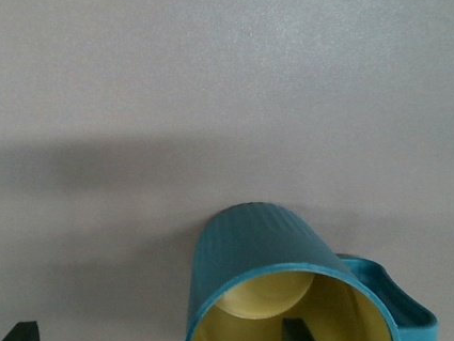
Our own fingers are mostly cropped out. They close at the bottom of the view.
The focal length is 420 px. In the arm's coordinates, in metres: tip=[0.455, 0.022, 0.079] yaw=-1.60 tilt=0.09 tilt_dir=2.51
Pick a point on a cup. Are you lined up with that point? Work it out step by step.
Cup: at (265, 270)
Where the gripper would land: (175, 250)
Offset right in the picture ≈ 0.039 m
Offset up in the picture ≈ 0.027 m (measured parallel to the ground, though from here the point appears below the landing spot)
Picture right, in the arm's axes = (cos(yaw), sin(yaw)) = (cos(-1.60), sin(-1.60)) = (-0.029, -1.000)
Picture up, in the arm's axes = (-sin(yaw), cos(yaw)) = (1.000, -0.029)
Move = offset right × picture right + offset up × picture up = 0.039 × (-0.029, -1.000) + 0.027 × (1.000, -0.029) = (0.026, -0.040) m
Target = tip + move = (0.455, 0.022) + (0.026, -0.040) = (0.481, -0.018) m
Length of the move = √(0.026² + (-0.040)²) = 0.048 m
Lined up (within 0.02 m)? 0.048 ≥ 0.02, so no
